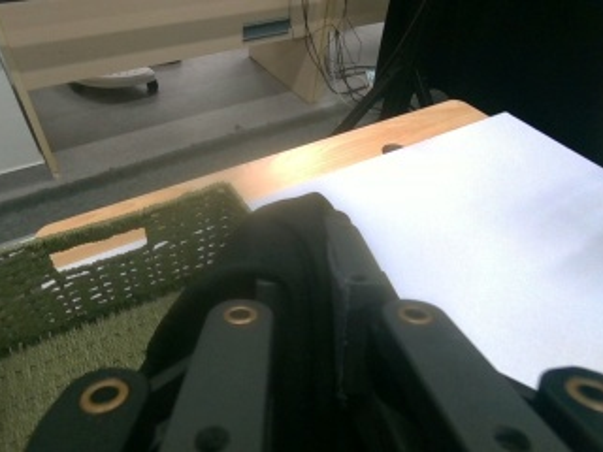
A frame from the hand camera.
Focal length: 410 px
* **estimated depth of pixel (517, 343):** 44 cm
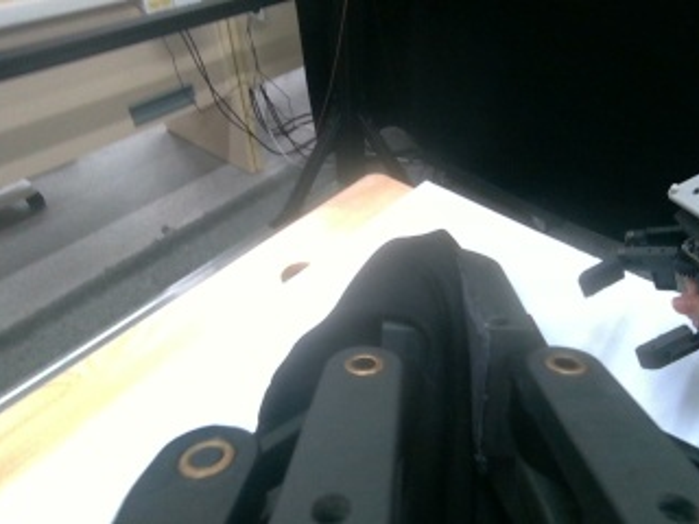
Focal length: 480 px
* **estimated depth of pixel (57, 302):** 142 cm
